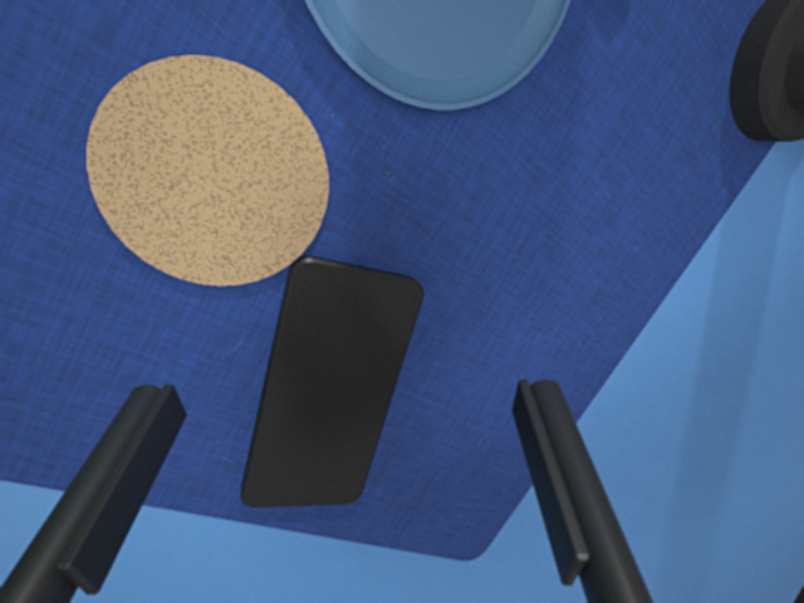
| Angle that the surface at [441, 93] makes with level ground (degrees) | 31 |
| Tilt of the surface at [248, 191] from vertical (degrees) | 90 |
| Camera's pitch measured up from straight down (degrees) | 28 |
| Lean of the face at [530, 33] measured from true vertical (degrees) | 64 |
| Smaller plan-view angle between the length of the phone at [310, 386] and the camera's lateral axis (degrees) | 73 |
